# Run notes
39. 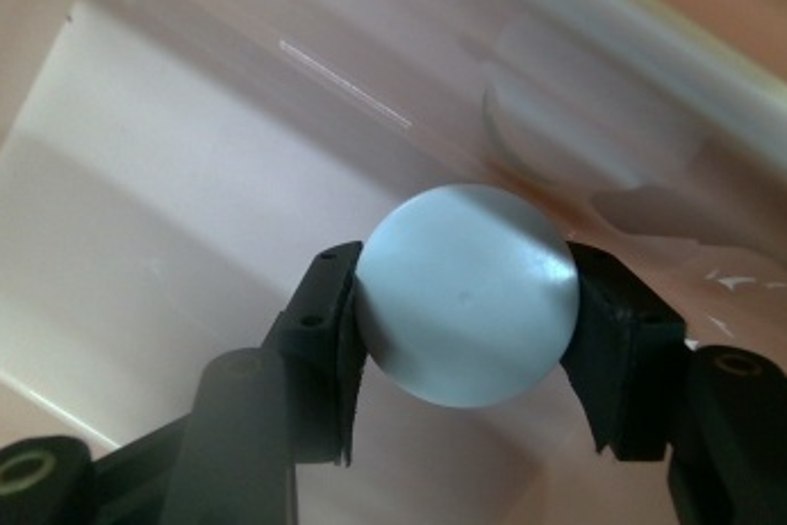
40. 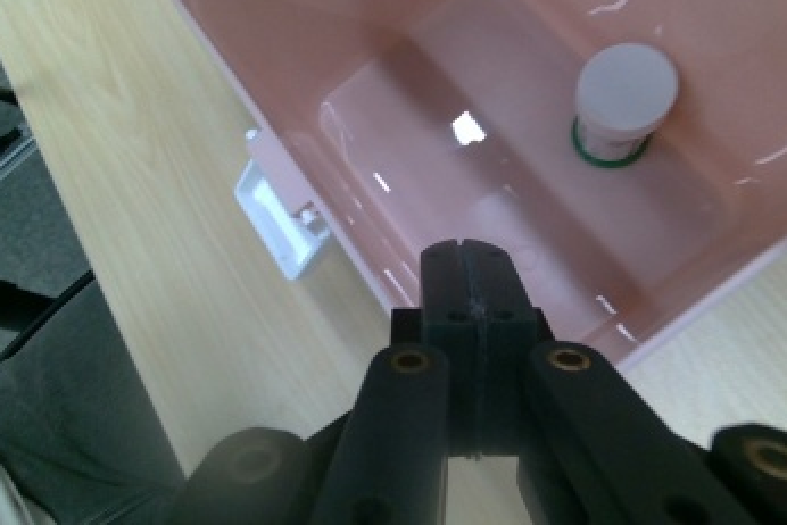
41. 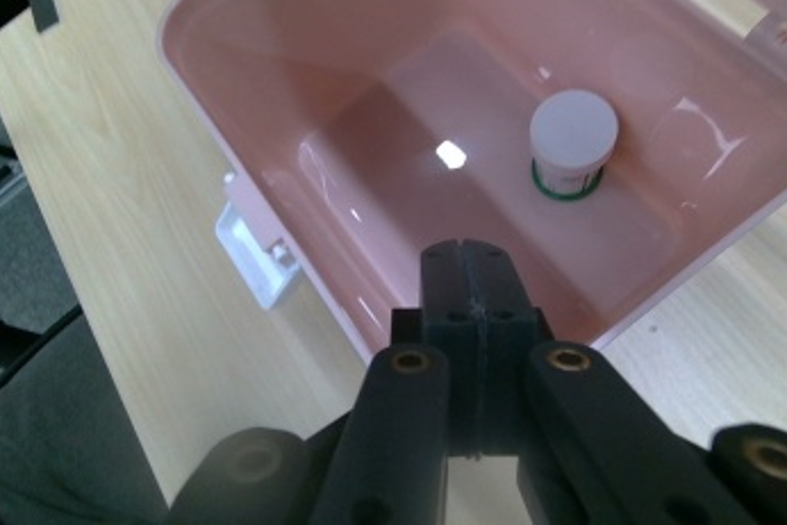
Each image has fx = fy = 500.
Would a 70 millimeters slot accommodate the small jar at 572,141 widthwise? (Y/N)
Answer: Y
